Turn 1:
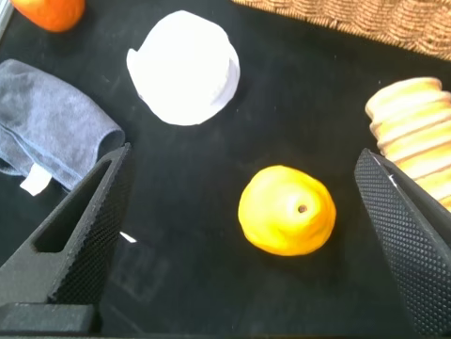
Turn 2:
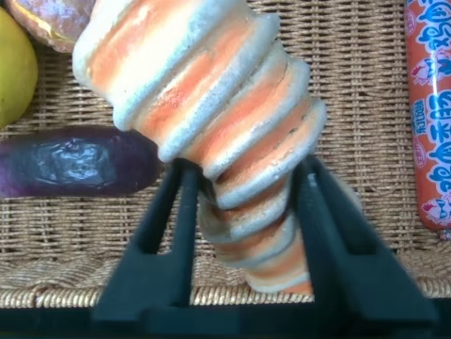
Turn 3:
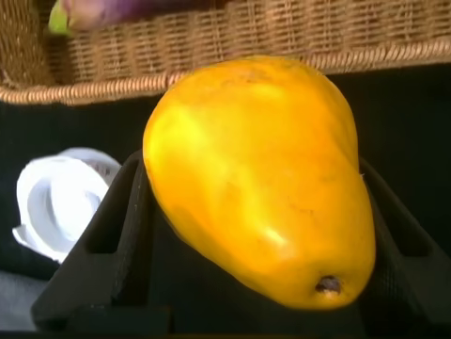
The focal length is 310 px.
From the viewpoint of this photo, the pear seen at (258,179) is 75 mm away.
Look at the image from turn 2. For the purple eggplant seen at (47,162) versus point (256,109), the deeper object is the purple eggplant seen at (47,162).
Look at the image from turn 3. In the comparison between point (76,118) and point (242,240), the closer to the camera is point (242,240).
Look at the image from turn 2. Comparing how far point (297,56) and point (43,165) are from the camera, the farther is point (297,56).
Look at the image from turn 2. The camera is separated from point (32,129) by 215 mm.
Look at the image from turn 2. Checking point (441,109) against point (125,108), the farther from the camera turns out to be point (441,109).
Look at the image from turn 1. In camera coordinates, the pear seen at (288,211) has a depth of 194 mm.
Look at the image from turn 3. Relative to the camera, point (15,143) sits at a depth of 287 mm.
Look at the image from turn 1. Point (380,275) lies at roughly 238 mm from the camera.
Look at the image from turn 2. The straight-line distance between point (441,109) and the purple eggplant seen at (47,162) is 243 mm.
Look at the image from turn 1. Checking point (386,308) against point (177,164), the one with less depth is point (386,308).
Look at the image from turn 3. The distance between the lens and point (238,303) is 290 mm.
